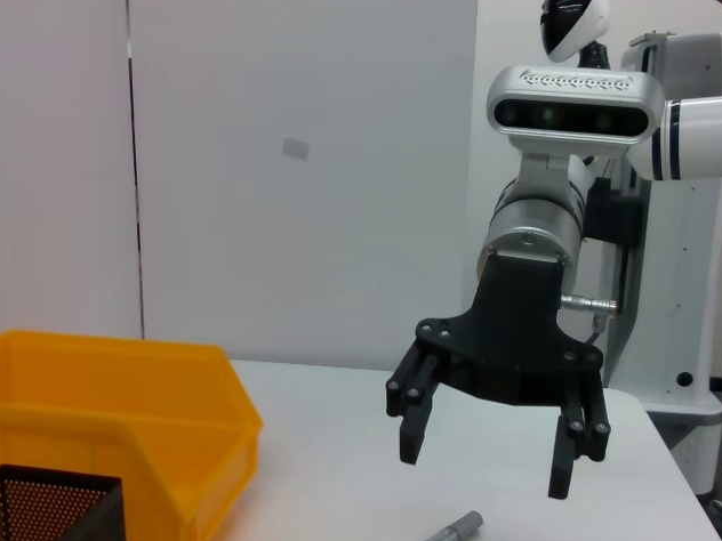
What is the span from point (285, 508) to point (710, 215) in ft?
5.600

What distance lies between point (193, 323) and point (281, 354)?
0.390 feet

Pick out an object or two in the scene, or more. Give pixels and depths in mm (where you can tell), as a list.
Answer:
- trash can [111,396]: 549 mm
- pen holder [55,511]: 368 mm
- glue stick [450,530]

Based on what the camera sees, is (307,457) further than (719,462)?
No

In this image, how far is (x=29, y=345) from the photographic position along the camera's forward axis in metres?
0.555

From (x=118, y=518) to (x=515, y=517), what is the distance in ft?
0.999

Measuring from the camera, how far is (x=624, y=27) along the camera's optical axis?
96.64 inches

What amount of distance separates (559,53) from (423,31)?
4.524 feet

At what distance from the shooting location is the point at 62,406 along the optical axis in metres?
0.558

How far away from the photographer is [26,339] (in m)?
0.555

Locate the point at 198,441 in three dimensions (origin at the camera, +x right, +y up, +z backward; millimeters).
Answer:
(-126, -132, -538)

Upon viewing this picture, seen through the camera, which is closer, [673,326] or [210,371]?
[210,371]

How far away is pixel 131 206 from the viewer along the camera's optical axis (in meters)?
0.855

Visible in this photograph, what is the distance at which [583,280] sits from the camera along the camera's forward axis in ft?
8.582

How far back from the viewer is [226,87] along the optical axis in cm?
81.9

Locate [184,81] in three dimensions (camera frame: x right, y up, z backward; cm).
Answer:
(-20.8, 22.3, -82.4)

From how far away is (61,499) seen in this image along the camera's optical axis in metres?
0.366

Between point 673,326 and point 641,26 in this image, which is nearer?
point 673,326
